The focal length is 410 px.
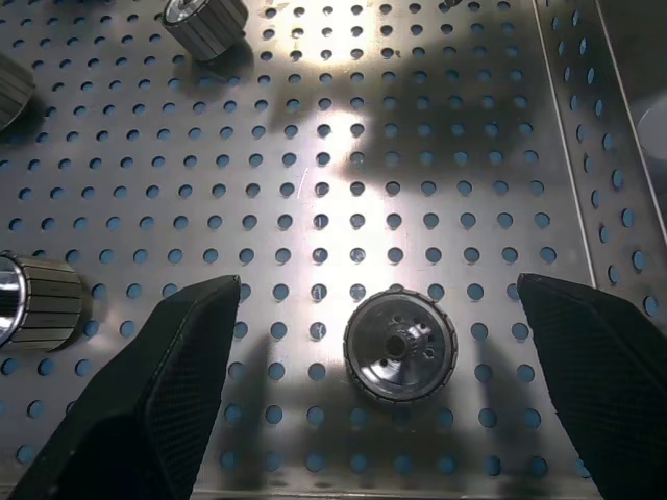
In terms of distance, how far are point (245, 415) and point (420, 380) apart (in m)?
0.07

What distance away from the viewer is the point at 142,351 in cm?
6.6

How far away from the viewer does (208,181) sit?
17.8cm

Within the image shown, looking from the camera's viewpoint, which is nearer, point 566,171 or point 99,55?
point 566,171

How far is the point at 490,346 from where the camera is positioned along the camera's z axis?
0.14 metres

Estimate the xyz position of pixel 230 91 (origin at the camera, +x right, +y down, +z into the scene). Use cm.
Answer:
(-4.8, -7.5, 19.3)

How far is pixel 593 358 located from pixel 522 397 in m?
0.07

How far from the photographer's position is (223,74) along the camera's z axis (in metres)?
0.20

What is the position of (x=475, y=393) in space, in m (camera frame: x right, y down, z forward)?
(0.049, 0.049, 0.140)

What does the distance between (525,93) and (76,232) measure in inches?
8.05

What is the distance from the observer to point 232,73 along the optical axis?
19.6 cm

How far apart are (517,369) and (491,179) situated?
0.244ft

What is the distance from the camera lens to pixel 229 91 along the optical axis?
0.634 ft

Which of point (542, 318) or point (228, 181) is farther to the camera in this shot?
point (228, 181)

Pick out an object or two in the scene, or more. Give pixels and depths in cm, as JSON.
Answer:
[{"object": "roller", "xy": [401, 343], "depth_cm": 12.9}]

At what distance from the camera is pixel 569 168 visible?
0.544 feet

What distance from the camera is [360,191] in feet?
0.56
